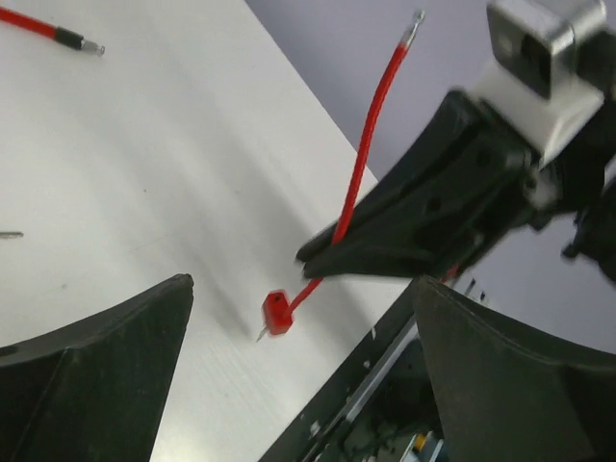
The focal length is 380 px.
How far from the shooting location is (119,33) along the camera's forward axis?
479 millimetres

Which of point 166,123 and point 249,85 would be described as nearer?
point 166,123

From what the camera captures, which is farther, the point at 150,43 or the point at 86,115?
the point at 150,43

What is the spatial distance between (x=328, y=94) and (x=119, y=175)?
43.7 cm

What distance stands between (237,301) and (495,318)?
1.116 feet

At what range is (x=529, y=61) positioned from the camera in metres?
0.156

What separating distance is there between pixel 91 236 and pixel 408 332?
0.415 metres

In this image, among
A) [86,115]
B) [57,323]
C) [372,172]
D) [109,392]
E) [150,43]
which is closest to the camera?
[109,392]

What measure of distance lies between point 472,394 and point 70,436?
0.092m

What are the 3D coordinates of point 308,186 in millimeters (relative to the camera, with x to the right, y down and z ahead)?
(-3, -72, 546)

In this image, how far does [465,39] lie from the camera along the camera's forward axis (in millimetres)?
531

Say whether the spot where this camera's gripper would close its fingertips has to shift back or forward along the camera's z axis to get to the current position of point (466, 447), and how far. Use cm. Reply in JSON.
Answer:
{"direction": "back", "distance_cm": 5.0}

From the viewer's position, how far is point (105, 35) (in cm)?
46.6

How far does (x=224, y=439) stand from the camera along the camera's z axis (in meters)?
0.347

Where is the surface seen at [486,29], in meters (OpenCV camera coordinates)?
(0.243, -0.285, 0.510)

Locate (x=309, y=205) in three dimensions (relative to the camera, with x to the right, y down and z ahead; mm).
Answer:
(-2, -43, 530)

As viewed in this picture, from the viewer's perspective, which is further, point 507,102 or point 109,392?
point 507,102

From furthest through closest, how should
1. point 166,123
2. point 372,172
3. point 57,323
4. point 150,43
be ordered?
1. point 372,172
2. point 150,43
3. point 166,123
4. point 57,323

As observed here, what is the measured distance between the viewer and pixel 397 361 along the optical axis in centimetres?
49.6

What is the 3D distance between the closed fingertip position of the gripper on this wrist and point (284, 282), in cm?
30.9

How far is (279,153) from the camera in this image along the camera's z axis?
543mm

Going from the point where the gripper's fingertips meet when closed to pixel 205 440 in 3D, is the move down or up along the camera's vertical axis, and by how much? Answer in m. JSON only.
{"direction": "down", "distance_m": 0.168}

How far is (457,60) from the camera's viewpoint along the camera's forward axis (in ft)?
1.798

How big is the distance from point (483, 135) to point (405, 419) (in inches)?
14.21

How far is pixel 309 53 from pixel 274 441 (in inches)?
24.91

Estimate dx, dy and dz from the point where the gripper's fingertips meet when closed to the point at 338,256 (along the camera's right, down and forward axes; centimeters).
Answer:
(1.9, -0.7, 5.6)

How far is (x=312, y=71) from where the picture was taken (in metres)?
0.704
